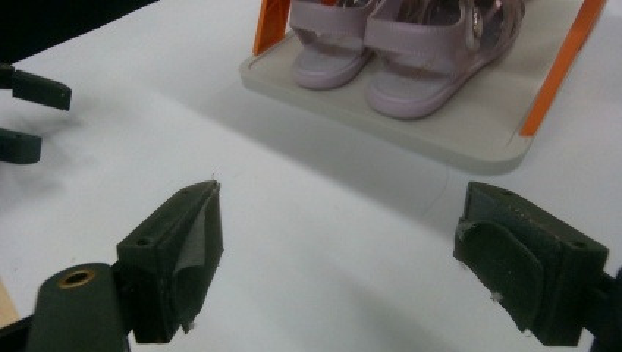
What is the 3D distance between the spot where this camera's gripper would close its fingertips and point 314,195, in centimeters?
8.7

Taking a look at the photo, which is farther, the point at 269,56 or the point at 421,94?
the point at 269,56

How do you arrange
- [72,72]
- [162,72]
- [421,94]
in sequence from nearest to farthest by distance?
[421,94]
[162,72]
[72,72]

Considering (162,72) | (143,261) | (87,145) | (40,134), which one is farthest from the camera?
(162,72)

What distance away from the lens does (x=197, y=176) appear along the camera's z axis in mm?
225

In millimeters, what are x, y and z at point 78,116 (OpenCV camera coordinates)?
(-223, -57, 304)

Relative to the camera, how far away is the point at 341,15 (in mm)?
215

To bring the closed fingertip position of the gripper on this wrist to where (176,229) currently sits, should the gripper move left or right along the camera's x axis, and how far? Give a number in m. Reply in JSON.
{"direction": "left", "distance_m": 0.038}

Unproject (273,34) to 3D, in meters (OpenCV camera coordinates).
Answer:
(-0.036, -0.137, 0.308)

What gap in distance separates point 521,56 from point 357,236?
0.199 m

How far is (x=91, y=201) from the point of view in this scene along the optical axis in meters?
0.224

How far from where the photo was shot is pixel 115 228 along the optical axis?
0.205m

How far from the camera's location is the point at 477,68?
0.231 meters

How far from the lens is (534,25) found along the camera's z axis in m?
0.271

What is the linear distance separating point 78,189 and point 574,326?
284 mm

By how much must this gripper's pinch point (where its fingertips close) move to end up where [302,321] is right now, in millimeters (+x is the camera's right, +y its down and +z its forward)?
(-12, 63, 38)

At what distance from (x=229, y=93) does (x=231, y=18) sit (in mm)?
173

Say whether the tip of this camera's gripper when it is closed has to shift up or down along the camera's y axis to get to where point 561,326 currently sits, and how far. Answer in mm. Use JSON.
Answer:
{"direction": "down", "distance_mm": 25}

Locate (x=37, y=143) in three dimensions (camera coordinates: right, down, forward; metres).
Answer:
(-0.195, -0.023, 0.225)

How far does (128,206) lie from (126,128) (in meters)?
0.096

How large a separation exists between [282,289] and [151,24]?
432 millimetres

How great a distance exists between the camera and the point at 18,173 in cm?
25.8

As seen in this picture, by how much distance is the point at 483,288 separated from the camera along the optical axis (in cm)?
14.8

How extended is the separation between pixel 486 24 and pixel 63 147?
34.6cm

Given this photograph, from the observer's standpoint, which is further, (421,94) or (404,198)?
(421,94)

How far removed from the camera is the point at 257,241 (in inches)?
7.22
